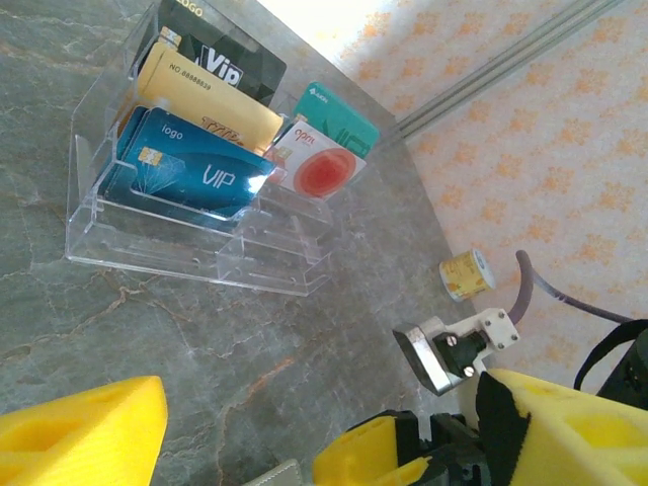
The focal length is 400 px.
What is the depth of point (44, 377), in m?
0.179
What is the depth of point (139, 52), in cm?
20.5
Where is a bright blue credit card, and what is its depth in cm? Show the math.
Position in the image: (189, 167)
Endpoints: (126, 149), (243, 206)
Span in the image = √((243 - 126)² + (206 - 149)²) = 130 px
Real span ≈ 8.1 cm
Distance from the camera = focal length × real span / span in the image = 400 × 8.1 / 130 = 24.9 cm
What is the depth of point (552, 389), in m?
0.078
